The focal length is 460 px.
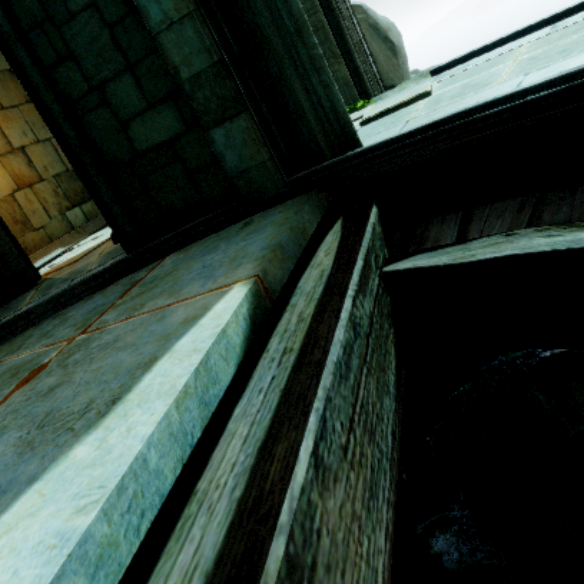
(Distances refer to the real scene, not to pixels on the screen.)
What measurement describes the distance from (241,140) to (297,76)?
655 mm

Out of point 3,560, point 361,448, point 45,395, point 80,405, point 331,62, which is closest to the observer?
point 3,560

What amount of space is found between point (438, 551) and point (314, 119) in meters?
3.56

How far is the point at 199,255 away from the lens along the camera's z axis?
331 cm

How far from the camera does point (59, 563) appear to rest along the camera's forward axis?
116 centimetres

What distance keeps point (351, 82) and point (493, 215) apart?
5174 millimetres

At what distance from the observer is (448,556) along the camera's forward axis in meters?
3.84

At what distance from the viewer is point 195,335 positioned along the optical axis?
2004mm

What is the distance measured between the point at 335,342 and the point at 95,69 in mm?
3156

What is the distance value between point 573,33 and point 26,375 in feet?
16.6

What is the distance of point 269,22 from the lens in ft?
10.5

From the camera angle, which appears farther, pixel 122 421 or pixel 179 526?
pixel 122 421

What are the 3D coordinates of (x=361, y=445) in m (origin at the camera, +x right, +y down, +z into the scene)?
(0.24, 0.53, 1.71)

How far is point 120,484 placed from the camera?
134cm

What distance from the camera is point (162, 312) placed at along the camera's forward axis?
8.24 ft

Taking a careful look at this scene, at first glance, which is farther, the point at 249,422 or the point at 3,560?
the point at 249,422

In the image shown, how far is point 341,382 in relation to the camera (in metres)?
1.71

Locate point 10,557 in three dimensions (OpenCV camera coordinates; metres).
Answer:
(-0.73, 0.68, 1.26)

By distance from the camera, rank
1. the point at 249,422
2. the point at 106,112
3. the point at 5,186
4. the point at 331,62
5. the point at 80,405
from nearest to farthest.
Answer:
the point at 249,422 < the point at 80,405 < the point at 106,112 < the point at 331,62 < the point at 5,186

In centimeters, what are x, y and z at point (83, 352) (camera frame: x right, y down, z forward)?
(-115, 32, 254)

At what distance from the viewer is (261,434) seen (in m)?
1.52

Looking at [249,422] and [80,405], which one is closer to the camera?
[249,422]

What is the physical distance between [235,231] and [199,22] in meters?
1.54
